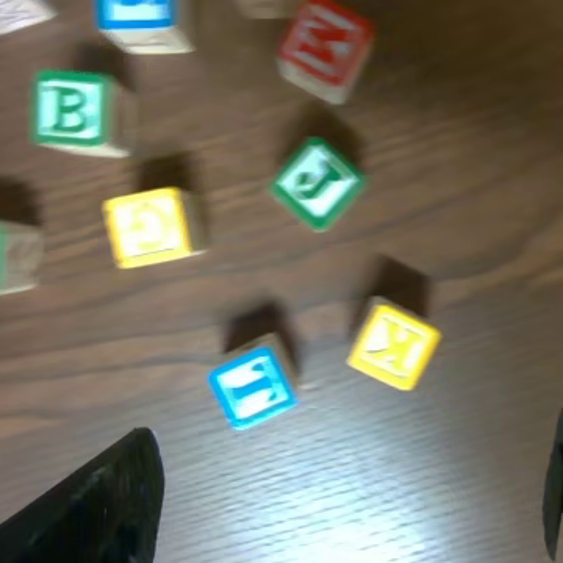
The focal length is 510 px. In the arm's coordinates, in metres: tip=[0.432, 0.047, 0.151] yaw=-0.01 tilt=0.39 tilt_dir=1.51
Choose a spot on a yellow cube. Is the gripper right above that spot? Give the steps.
Yellow cube: pixel (399, 338)
Going straight down, the gripper lands at: (339, 336)
Offset right in the image ≈ 0.026 m
Offset up in the image ≈ 0.004 m
Image right, in the arm's axes = (cos(yaw), sin(yaw)) = (cos(-0.01), sin(-0.01)) = (1.000, -0.010)
Image up, in the arm's axes = (-sin(yaw), cos(yaw)) = (0.010, 1.000)
Move = offset right × image right + offset up × image up = 0.026 × (1.000, -0.010) + 0.004 × (0.010, 1.000) = (0.026, 0.004) m
New position = tip + move = (0.432, 0.047) + (0.026, 0.004) = (0.458, 0.051) m
Length of the move = √(0.026² + 0.004²) = 0.026 m
Lined up (within 0.02 m)? 0.026 ≥ 0.02, so no
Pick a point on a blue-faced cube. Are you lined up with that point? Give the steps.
Blue-faced cube: pixel (249, 382)
Going straight down, the gripper lands at: (339, 336)
Offset right in the image ≈ -0.040 m
Offset up in the image ≈ -0.015 m
Image right, in the arm's axes = (cos(yaw), sin(yaw)) = (cos(-0.01), sin(-0.01)) = (1.000, -0.010)
Image up, in the arm's axes = (-sin(yaw), cos(yaw)) = (0.010, 1.000)
Move = offset right × image right + offset up × image up = -0.040 × (1.000, -0.010) + (-0.015) × (0.010, 1.000) = (-0.040, -0.015) m
New position = tip + move = (0.432, 0.047) + (-0.040, -0.015) = (0.392, 0.032) m
Length of the move = √((-0.040)² + (-0.015)²) = 0.043 m
Lined up (within 0.02 m)? 0.043 ≥ 0.02, so no
